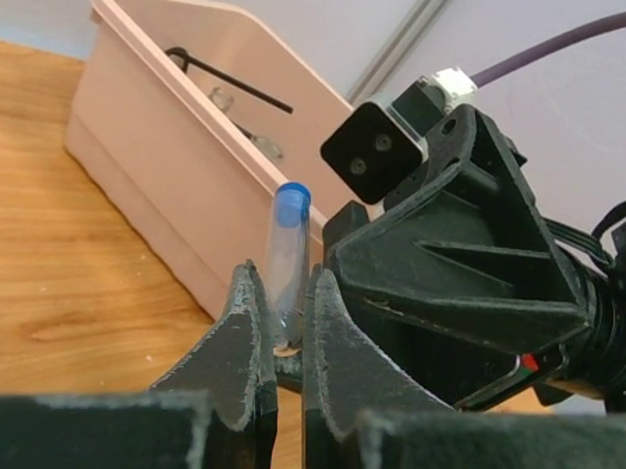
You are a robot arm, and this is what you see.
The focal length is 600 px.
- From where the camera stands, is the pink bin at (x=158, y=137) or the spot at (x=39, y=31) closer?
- The pink bin at (x=158, y=137).
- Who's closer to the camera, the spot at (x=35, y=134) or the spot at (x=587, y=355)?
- The spot at (x=587, y=355).
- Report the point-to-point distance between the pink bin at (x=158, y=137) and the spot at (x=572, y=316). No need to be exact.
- 13 inches.
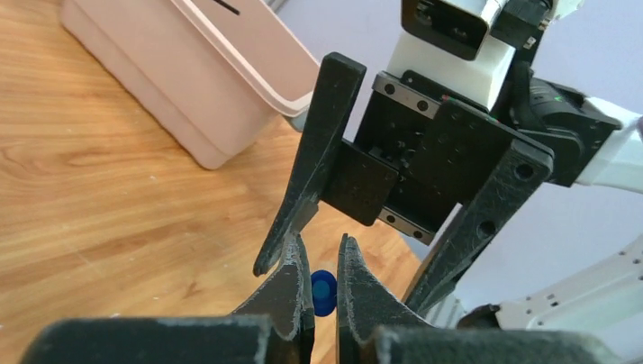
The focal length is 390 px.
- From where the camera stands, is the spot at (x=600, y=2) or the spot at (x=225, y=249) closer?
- The spot at (x=225, y=249).
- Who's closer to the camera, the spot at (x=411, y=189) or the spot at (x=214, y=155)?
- The spot at (x=411, y=189).
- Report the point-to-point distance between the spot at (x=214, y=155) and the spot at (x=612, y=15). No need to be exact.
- 26 inches.
